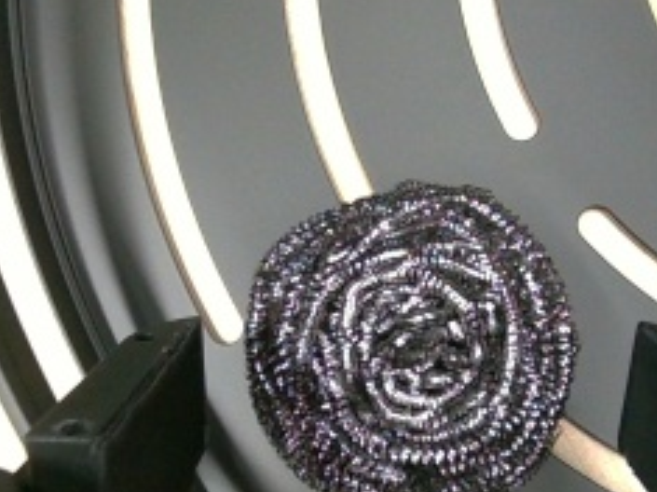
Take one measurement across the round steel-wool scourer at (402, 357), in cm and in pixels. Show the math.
Physical size ≈ 5.6 cm
Edges: (255, 410), (565, 299)
Size in pixels = √((565 - 255)² + (410 - 299)²) = 329 px
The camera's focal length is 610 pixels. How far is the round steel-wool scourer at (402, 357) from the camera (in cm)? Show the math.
Depth = focal length · physical size / size in pixels = 610 · 5.6 / 329 = 10.4 cm
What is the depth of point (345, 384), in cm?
9.9
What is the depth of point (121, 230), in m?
0.144
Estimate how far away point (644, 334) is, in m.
0.094
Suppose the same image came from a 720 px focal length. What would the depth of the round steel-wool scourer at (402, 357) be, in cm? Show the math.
Depth = focal length · physical size / size in pixels = 720 · 5.6 / 329 = 12.3 cm
